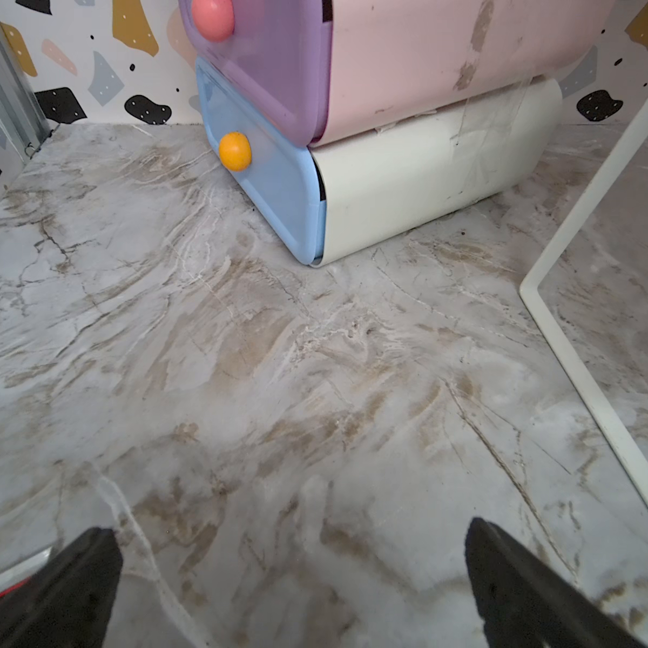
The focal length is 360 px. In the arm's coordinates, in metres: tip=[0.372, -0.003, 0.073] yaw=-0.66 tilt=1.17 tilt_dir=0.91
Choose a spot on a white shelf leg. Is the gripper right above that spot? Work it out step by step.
White shelf leg: at (581, 376)
Spot straight below the gripper: (292, 585)
Gap right in the picture ≈ 0.159 m
Gap up in the picture ≈ 0.090 m
Picture right, in the arm's axes = (cos(yaw), sin(yaw)) = (cos(-0.66), sin(-0.66)) = (0.790, -0.613)
Picture up, in the arm's axes = (-sin(yaw), cos(yaw)) = (0.613, 0.790)
Move = gap right * picture right + gap up * picture up = 0.159 * (0.790, -0.613) + 0.090 * (0.613, 0.790) = (0.181, -0.026) m
Goal = tip + move = (0.372, -0.003) + (0.181, -0.026) = (0.553, -0.029) m
Length of the move = sqrt(0.181^2 + (-0.026)^2) = 0.183 m
Lined up (within 0.02 m)? 0.183 >= 0.02, so no
